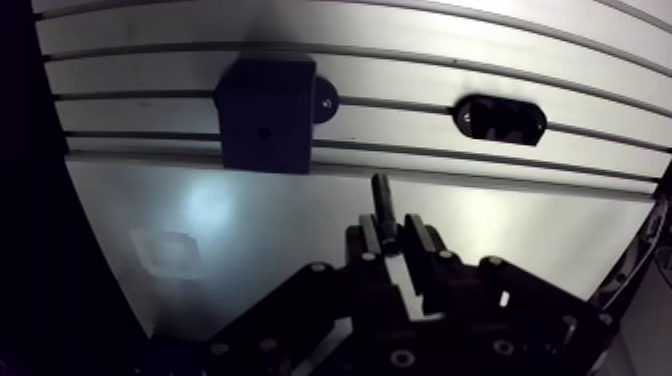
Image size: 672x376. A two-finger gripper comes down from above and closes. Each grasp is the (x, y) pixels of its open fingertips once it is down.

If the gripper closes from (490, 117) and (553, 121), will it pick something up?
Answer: No

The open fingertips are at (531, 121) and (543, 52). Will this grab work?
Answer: No

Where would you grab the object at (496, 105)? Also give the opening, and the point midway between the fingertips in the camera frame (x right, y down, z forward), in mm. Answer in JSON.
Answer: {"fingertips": [[505, 87], [505, 146]], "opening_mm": 68, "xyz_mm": [183, -73, 345]}

